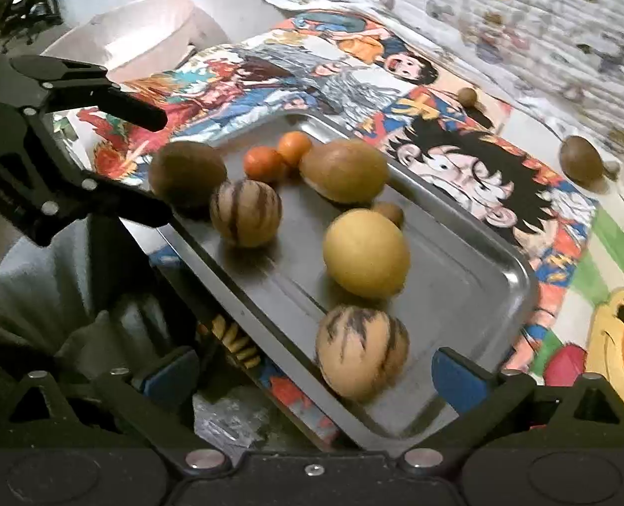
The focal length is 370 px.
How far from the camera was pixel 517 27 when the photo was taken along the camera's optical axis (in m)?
0.364

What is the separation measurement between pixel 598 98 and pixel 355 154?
1.162ft

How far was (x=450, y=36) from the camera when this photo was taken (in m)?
0.440

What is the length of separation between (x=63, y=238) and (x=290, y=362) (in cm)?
28.4

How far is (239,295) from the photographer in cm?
26.2

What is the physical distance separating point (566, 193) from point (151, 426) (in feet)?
1.434

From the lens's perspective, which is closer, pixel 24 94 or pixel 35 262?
pixel 24 94

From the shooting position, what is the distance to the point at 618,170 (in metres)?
0.356

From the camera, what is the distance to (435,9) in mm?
427

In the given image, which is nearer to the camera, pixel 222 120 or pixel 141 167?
pixel 141 167

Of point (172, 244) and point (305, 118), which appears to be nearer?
point (172, 244)

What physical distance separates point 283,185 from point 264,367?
6.43 inches

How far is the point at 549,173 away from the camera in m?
0.359

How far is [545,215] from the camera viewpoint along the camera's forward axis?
0.326 meters

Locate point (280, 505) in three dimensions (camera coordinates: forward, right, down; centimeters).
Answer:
(4.5, -0.5, 3.6)

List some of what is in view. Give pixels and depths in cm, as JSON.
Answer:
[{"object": "striped fruit", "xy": [361, 352], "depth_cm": 19.1}, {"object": "dark brown fruit", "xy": [189, 173], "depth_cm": 27.5}, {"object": "pink basin", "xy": [146, 38], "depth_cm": 101.7}]

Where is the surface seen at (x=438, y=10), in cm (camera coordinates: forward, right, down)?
(42.6, 17.8, -34.5)

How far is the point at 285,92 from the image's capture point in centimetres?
40.7
